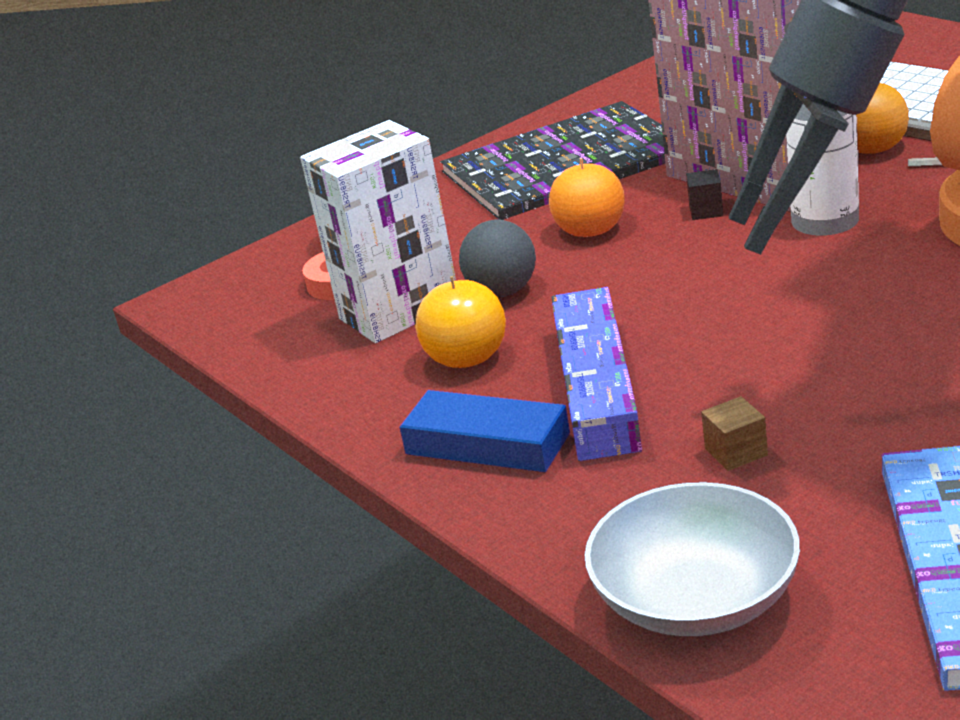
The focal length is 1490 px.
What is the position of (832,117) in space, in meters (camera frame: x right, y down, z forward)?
(0.216, -0.148, 0.914)

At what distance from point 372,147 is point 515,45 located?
2638 mm

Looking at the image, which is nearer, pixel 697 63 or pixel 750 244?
pixel 750 244

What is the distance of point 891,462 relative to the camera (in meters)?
0.983

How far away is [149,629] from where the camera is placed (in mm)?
2050

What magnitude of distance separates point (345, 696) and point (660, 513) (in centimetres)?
100.8

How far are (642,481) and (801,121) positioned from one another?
0.383 metres

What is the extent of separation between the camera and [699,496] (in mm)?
964

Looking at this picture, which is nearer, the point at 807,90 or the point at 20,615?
the point at 807,90

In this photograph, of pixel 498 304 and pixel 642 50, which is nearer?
pixel 498 304

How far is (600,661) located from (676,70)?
646 millimetres

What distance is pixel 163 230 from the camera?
3.160 metres

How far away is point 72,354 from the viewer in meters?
2.757

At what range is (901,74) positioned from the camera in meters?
1.512

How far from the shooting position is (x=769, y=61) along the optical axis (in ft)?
4.173

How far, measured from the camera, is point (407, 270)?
1247 millimetres

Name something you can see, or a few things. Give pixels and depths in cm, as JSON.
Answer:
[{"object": "block", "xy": [486, 430], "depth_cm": 107.1}, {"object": "bowl", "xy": [693, 558], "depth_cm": 95.2}]

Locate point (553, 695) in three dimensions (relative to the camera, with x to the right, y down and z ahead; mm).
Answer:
(90, 409, 1820)
